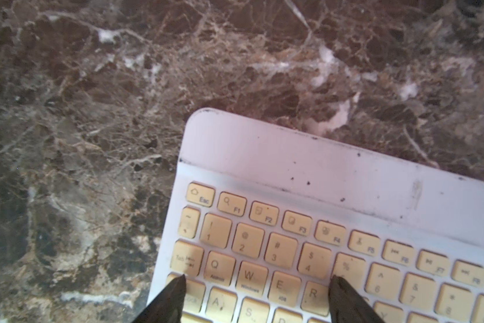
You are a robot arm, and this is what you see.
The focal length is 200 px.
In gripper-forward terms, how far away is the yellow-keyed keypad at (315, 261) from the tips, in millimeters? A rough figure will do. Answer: ~8 mm
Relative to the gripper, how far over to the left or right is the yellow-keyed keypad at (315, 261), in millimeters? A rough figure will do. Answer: right: 29 mm
